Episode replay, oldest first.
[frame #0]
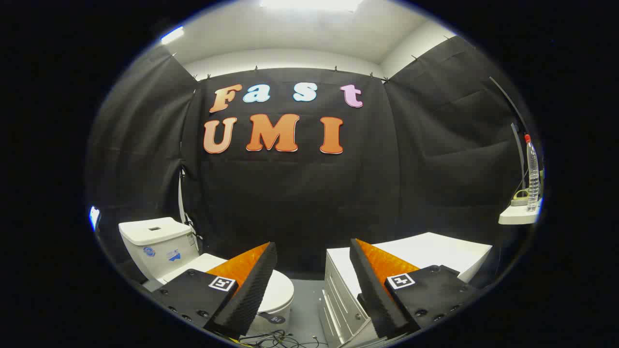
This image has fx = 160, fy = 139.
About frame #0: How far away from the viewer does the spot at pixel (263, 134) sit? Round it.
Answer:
106 centimeters
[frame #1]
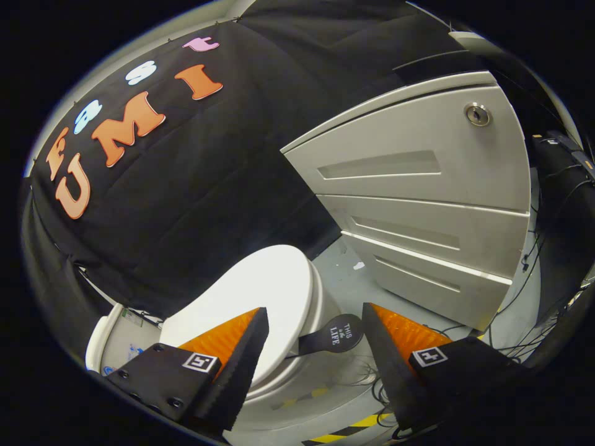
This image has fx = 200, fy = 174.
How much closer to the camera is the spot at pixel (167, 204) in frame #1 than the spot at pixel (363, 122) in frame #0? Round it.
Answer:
27 centimeters
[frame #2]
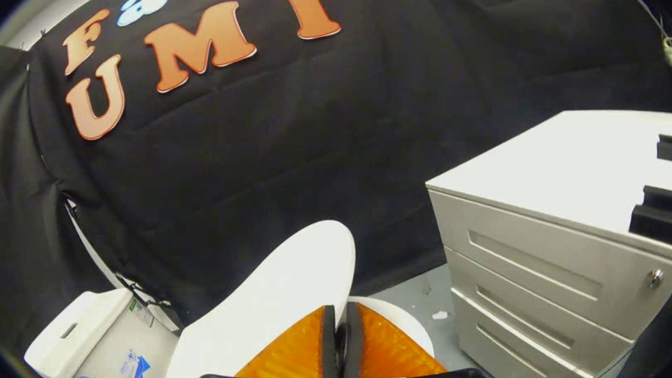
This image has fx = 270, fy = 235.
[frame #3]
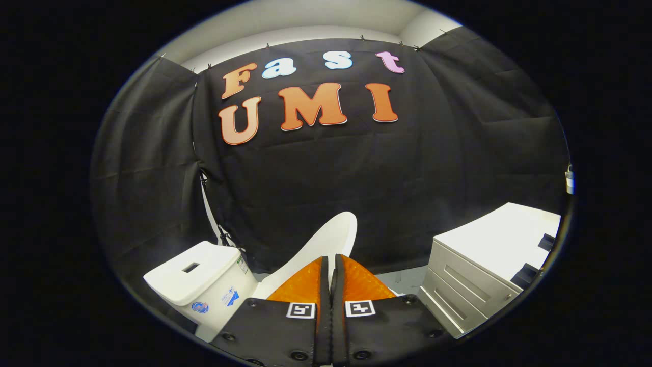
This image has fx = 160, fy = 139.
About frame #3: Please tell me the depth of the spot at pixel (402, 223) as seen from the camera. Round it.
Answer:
99 centimeters
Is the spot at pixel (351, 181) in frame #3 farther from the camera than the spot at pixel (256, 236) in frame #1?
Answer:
Nope
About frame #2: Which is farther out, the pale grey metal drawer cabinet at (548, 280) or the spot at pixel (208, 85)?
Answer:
The spot at pixel (208, 85)
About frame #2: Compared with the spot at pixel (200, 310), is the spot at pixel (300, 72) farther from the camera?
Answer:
Nope
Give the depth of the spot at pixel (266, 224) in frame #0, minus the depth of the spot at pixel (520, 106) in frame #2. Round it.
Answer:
25 centimeters
